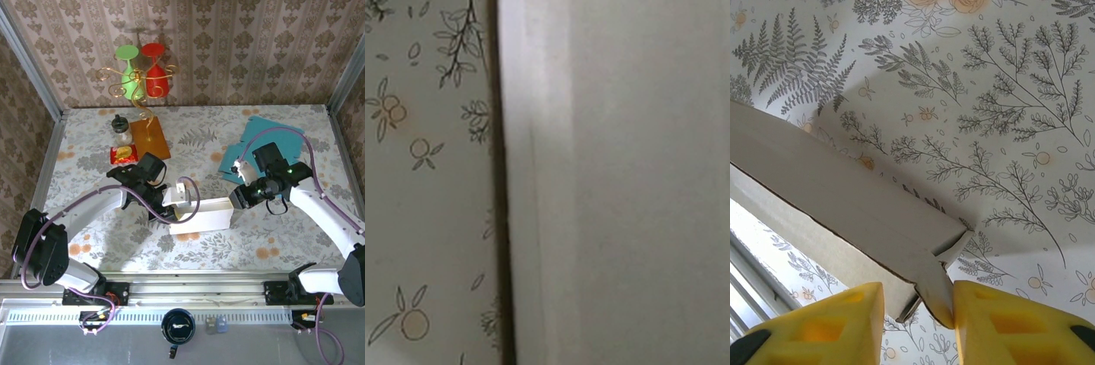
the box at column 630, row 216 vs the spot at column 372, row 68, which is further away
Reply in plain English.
The more distant is the spot at column 372, row 68.
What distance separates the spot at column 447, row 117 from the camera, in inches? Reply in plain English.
8.5 inches.
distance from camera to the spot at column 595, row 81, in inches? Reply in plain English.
The camera is 2.7 inches from the spot at column 595, row 81.
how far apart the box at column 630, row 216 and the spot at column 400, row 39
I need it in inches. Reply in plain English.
About 6.7 inches apart.
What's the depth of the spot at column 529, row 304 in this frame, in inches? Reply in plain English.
I'd say 2.5 inches.
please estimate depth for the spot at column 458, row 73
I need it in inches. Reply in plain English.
About 8.6 inches from the camera.
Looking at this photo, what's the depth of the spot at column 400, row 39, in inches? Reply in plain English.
Somewhere near 8.7 inches.
